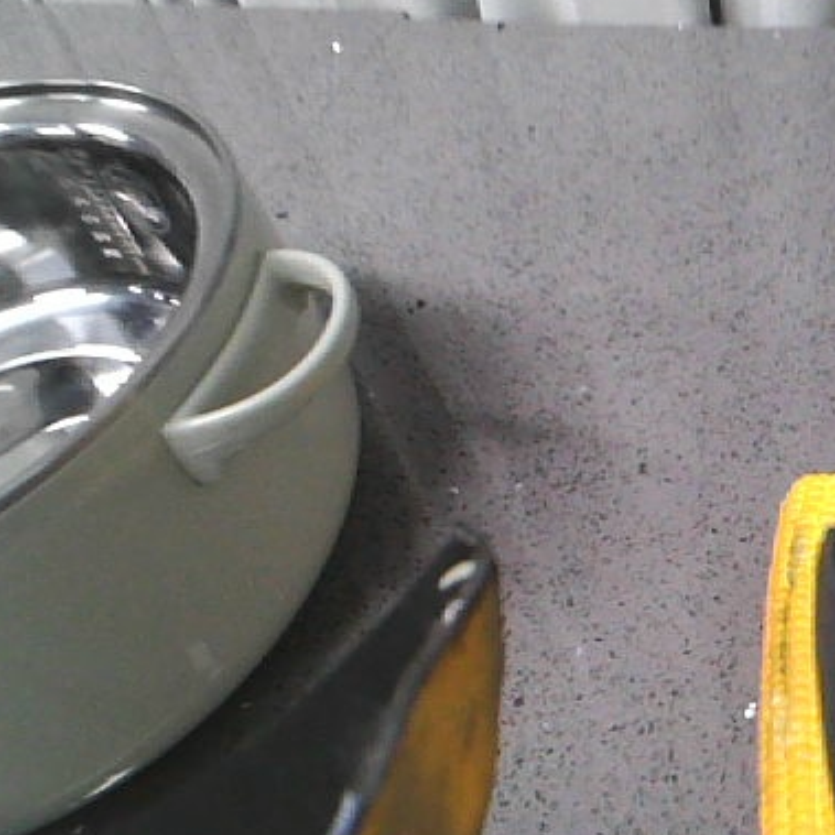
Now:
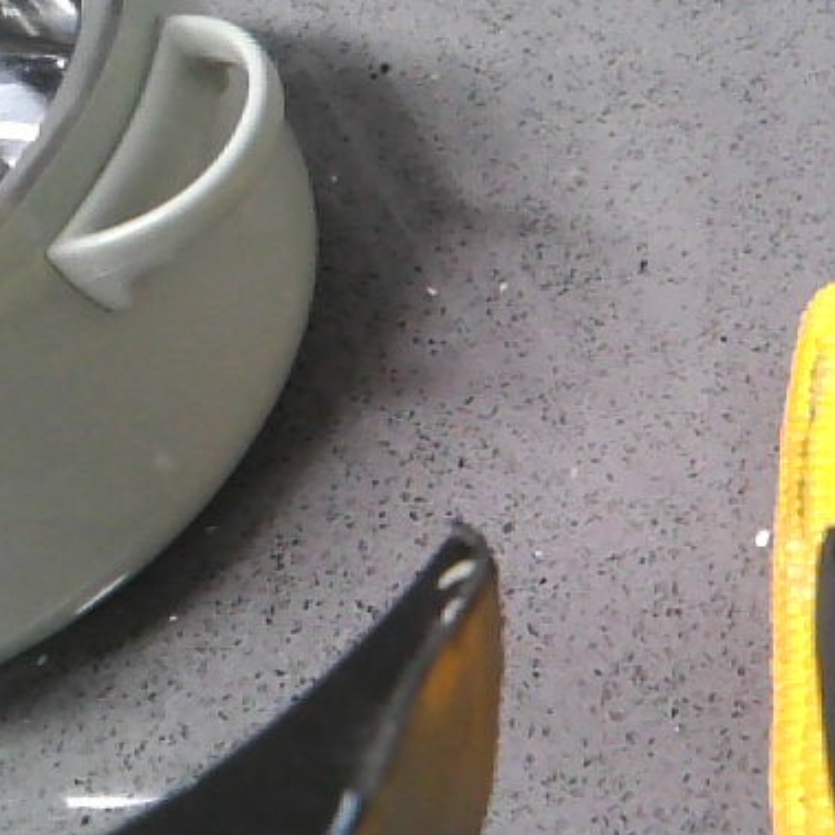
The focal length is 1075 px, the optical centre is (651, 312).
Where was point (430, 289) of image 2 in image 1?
[453, 489]
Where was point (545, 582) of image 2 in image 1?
[552, 752]
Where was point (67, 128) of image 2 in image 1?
[187, 332]
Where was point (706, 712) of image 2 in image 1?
out of view
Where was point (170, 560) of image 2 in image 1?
[206, 735]
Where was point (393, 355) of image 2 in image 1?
[417, 547]
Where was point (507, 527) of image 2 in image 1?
[518, 701]
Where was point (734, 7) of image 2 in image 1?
[720, 256]
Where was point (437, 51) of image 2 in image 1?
[466, 290]
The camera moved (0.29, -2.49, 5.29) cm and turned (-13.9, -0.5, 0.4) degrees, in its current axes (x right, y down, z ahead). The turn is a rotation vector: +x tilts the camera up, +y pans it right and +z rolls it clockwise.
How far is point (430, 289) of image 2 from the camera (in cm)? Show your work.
Match in image 1: (453, 489)
Lens distortion: small
Without the rotation = (453, 489) rotated by (13.9, 0.5, -0.4) degrees = (465, 228)
Parallax in y = 228 − 289 = -61 px
Pixels from centre = 228 − 312 = -84 px
Depth = (focal length × move down − pixels from centre × move ahead) ÷ parallax = (1075 × (-2.49) − (-84) × 5.29) ÷ (-61) = (-2676.75 − (-444.36)) ÷ (-61) = -2232.39 ÷ (-61) = 36.6 cm
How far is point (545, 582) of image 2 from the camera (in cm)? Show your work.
Match in image 1: (552, 752)
Lens distortion: small
Without the rotation = (552, 752) rotated by (13.9, 0.5, -0.4) degrees = (570, 470)
Parallax in y = 470 − 582 = -112 px
Pixels from centre = 470 − 312 = 158 px
Depth = (focal length × move down − pixels from centre × move ahead) ÷ parallax = (1075 × (-2.49) − 158 × 5.29) ÷ (-112) = (-2676.75 − 835.82) ÷ (-112) = -3512.57 ÷ (-112) = 31.4 cm
